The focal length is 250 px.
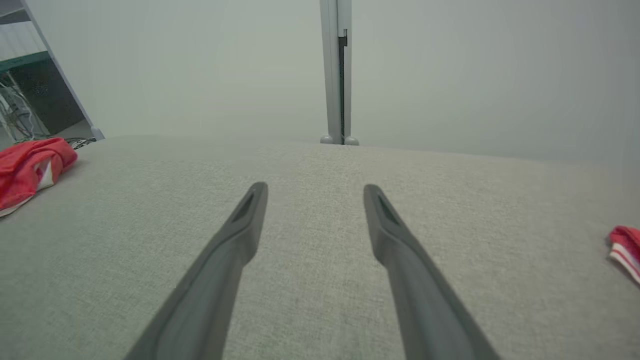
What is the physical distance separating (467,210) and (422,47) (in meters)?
0.414

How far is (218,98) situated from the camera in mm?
724

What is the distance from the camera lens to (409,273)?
0.229ft

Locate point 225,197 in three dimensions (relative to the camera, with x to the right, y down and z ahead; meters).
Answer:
(-0.108, 0.024, 0.283)

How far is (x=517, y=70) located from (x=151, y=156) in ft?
2.322

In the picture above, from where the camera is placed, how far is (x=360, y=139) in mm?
673

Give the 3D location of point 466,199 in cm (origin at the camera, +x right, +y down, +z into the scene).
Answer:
(15.5, 2.4, 25.3)

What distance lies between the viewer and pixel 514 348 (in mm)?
141

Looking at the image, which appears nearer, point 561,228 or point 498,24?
point 561,228

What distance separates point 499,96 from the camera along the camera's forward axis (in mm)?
510

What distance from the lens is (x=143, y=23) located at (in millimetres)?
656

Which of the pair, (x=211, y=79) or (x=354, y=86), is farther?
(x=211, y=79)

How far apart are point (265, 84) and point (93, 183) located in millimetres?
447

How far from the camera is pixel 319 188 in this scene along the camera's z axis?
286 millimetres

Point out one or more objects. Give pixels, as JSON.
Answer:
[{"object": "garment", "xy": [30, 167]}, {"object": "cloth", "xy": [625, 247]}]

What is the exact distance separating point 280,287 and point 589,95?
67.4 cm

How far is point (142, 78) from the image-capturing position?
76.4 cm

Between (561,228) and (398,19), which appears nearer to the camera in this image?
(561,228)
